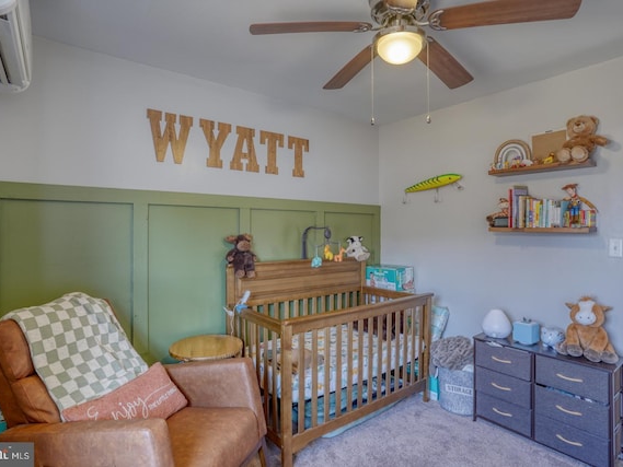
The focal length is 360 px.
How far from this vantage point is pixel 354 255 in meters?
3.25

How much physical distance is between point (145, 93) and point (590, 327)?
3232 millimetres

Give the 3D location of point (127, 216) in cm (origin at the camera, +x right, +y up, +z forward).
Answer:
(-118, 11, 230)

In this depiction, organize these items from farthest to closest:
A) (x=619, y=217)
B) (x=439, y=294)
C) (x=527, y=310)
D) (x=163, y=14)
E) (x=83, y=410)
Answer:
(x=439, y=294) > (x=527, y=310) > (x=619, y=217) > (x=163, y=14) > (x=83, y=410)

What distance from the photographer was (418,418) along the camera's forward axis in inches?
103

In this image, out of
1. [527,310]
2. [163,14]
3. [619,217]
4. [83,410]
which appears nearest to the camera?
[83,410]

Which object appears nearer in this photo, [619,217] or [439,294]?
[619,217]

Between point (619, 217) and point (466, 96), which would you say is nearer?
point (619, 217)

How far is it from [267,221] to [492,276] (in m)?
1.85

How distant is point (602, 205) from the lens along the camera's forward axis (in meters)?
2.34

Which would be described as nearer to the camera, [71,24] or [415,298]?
[71,24]

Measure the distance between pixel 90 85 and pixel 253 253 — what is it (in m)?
1.51

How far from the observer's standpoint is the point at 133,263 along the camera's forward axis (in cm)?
229

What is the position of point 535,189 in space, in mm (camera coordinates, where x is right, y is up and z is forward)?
(1637, 320, 2636)

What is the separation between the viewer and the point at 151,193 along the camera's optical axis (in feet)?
7.76

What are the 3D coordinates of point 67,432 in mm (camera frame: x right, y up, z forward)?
(-896, -731, 1311)

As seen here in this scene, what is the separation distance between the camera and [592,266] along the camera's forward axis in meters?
2.38

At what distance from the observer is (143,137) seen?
7.70 ft

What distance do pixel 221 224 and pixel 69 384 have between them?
1.39m

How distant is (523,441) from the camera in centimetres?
234

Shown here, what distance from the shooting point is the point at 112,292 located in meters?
2.24

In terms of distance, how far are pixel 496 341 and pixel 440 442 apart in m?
0.78

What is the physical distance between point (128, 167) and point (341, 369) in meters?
1.88
